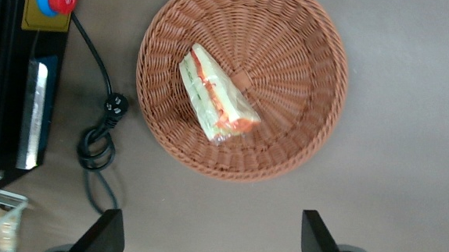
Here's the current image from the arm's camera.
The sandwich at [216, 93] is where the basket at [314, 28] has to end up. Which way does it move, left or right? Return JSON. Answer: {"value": "left"}
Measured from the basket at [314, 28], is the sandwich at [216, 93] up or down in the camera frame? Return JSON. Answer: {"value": "down"}
